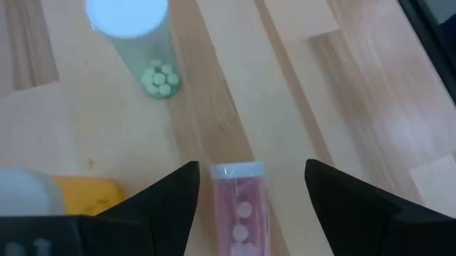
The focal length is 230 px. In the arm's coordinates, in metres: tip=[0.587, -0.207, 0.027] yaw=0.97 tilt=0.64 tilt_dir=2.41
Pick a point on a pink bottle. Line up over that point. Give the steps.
Pink bottle: at (241, 212)
Going straight down, the gripper lands at: (247, 173)
Offset right in the image ≈ -0.003 m
Offset up in the image ≈ -0.020 m
Image right, in the arm's axes = (cos(yaw), sin(yaw)) = (cos(0.97), sin(0.97)) = (0.565, 0.825)
Image up, in the arm's axes = (-sin(yaw), cos(yaw)) = (-0.825, 0.565)
Move = offset right × image right + offset up × image up = -0.003 × (0.565, 0.825) + (-0.020) × (-0.825, 0.565) = (0.015, -0.014) m
New position = tip + move = (0.587, -0.207) + (0.015, -0.014) = (0.602, -0.221) m
Distance to move = √(0.015² + (-0.014)²) = 0.021 m
Lined up already (within 0.02 m)? 0.021 ≥ 0.02, so no
